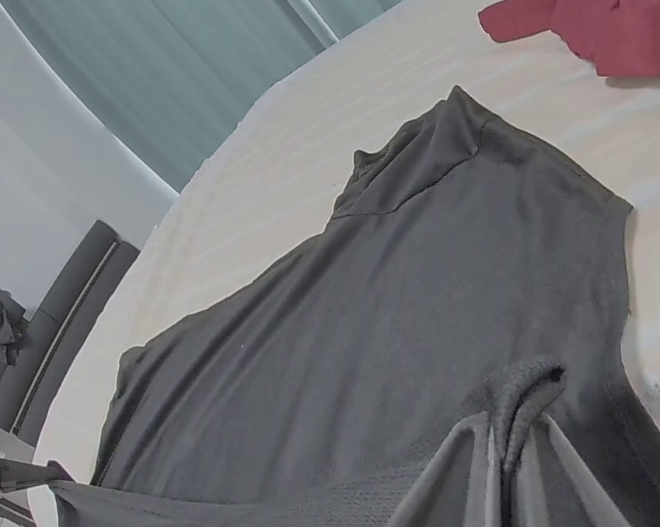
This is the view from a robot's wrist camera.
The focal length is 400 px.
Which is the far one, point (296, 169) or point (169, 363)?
point (296, 169)
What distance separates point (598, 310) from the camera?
14.6cm
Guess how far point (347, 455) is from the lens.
21.2cm
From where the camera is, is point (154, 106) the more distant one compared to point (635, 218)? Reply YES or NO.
YES
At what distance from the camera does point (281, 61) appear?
176.5cm
